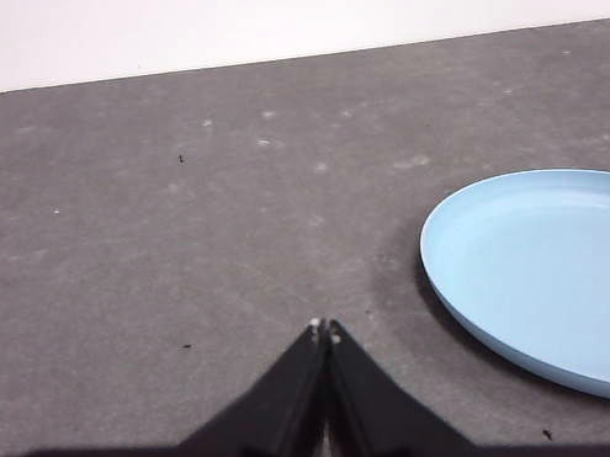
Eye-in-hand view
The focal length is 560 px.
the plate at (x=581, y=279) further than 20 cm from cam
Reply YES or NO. YES.
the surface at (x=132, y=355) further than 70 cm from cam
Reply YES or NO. NO.
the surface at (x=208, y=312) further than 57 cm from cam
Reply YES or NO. NO.
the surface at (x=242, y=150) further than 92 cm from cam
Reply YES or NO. NO.
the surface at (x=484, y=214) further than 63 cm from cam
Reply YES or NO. NO.
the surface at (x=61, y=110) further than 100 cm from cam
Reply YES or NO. NO.
